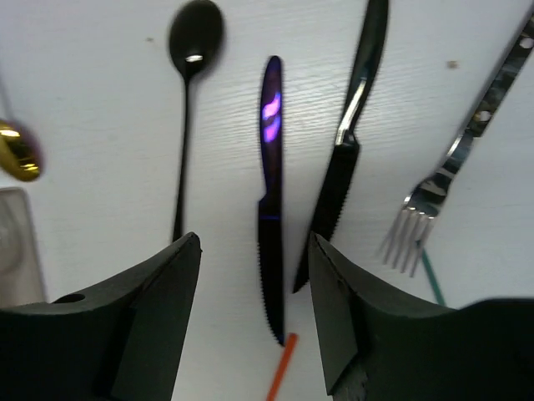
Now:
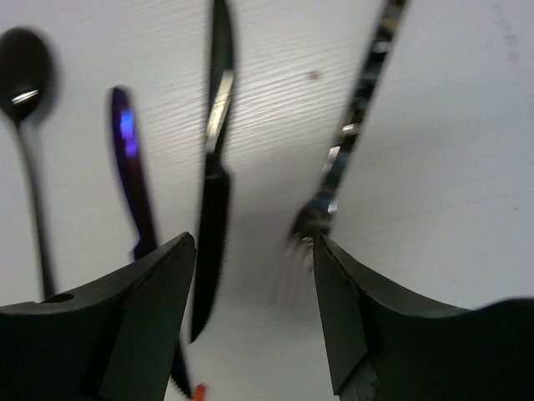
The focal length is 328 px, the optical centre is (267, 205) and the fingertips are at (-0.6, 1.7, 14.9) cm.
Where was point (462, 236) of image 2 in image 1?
out of view
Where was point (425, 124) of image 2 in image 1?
out of view
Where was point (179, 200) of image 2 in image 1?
[310, 161]
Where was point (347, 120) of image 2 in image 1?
[480, 107]
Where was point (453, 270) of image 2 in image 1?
out of view
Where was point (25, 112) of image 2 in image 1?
[192, 72]
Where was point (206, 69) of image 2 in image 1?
[354, 50]
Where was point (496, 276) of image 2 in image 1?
out of view
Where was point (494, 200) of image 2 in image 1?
out of view
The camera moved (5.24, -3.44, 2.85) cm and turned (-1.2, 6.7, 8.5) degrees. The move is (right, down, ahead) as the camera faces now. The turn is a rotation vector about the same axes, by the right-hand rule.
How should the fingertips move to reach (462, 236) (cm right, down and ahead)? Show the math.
In image 1: out of view, so can't triangulate
Depth by eye ≈ 20.3 cm
Right of the camera = (x - centre x) × depth / focal length = (462 - 267) × 20.3 / 328 = 12.1 cm
Down from the camera = (y - centre y) × depth / focal length = (236 - 205) × 20.3 / 328 = 1.9 cm
From the fingertips = (right, down, depth) - fingertips = (12.1, 1.9, 20.3) - (-0.6, 1.7, 14.9) = (12.7, 0.2, 5.4) cm
Between the fingers? no
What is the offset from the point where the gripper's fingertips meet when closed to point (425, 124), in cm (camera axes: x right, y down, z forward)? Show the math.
In image 1: out of view, so can't triangulate
Depth by eye ≈ 19.0 cm
Right of the camera ≈ 9.3 cm
Down from the camera ≈ -4.8 cm
From the fingertips = (right, down, depth) - fingertips = (9.3, -4.8, 19.0) - (-0.6, 1.7, 14.9) = (9.9, -6.5, 4.1) cm
Between the fingers? no
